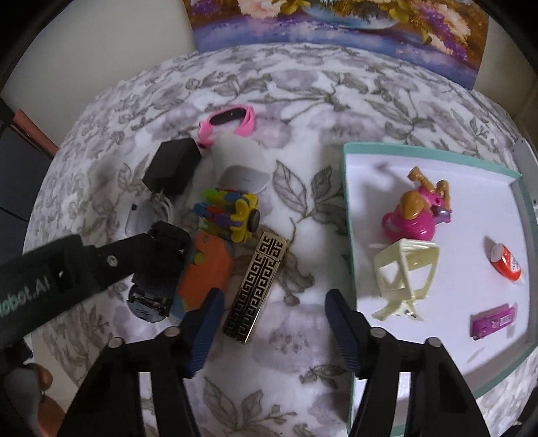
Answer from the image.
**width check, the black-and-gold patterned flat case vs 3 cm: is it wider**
no

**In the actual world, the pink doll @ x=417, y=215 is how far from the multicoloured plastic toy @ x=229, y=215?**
That's roughly 12.4 cm.

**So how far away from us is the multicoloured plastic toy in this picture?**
The depth is 13.4 cm.

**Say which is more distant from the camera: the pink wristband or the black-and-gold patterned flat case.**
Farther: the pink wristband

